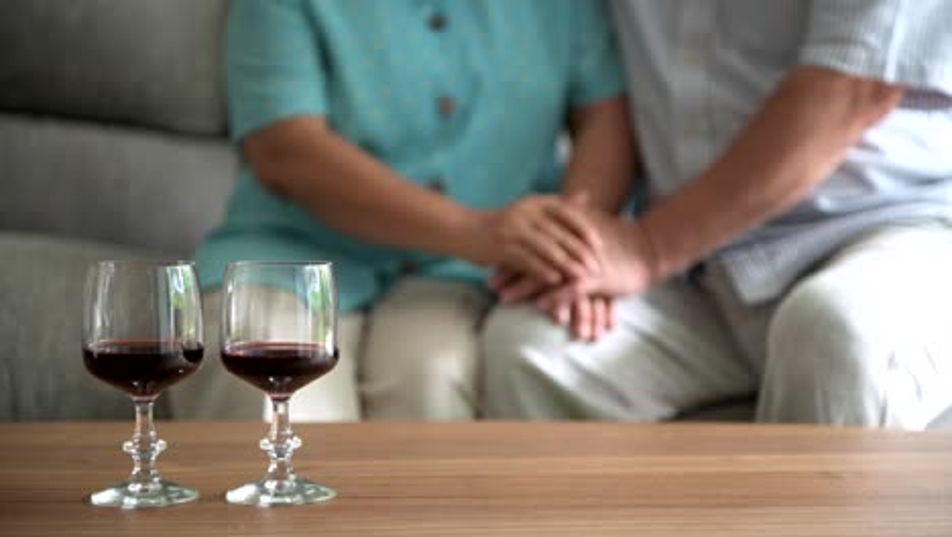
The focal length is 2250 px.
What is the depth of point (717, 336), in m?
1.908
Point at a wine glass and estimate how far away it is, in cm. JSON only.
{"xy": [143, 359], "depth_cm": 133.2}
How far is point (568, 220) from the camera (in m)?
1.876
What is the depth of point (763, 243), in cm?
189.7
